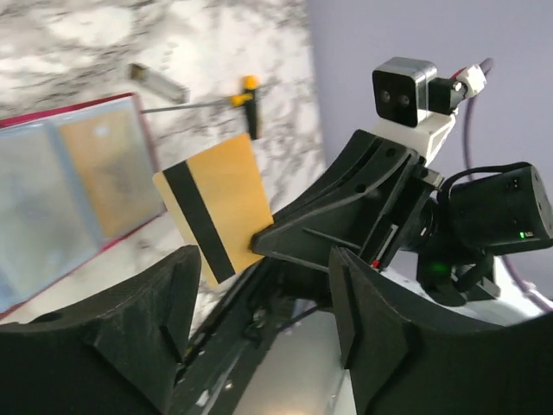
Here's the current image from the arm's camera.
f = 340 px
Q: Is the tan credit card at pixel (213, 196) on the left or right of the gripper as seen in the photo?
A: Left.
Q: Please estimate how far the tan credit card at pixel (213, 196) lies ahead of the gripper tips along its pointing axis.
A: 4 cm.
